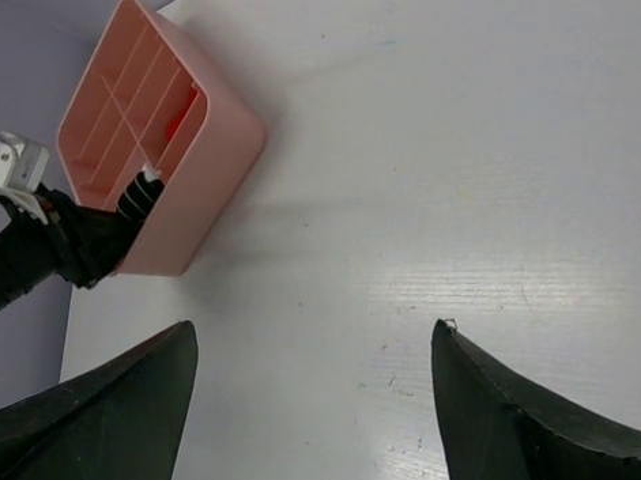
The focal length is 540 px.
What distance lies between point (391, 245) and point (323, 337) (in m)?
0.106

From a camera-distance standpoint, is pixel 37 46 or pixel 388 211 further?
pixel 37 46

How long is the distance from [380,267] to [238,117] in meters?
0.212

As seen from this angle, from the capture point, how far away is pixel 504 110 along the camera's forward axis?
400 mm

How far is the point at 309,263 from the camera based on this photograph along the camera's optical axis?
0.506 meters

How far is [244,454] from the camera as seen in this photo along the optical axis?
0.519m

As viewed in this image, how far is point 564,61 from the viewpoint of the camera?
1.232 ft

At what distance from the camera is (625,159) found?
337mm

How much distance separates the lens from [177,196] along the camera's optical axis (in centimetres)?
54.7

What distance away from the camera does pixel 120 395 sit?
96mm

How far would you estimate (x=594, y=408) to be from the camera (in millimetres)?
321

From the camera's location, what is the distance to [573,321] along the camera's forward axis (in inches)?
13.36

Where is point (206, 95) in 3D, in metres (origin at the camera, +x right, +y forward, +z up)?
(-0.118, 0.561, 0.148)

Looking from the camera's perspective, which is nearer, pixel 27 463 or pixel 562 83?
pixel 27 463

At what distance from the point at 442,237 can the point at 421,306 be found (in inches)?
2.23

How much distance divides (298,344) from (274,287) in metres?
0.067

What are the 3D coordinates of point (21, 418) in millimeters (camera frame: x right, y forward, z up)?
(-46, 81, -27)

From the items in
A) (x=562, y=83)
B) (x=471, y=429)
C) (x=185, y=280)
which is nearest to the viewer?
(x=471, y=429)

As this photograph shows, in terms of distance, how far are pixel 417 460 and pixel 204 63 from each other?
0.478 meters

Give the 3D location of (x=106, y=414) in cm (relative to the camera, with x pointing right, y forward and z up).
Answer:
(-3.6, 9.0, -3.0)

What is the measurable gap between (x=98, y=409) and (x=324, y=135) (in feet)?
1.494

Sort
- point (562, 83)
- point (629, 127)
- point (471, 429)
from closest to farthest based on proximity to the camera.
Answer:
point (471, 429), point (629, 127), point (562, 83)
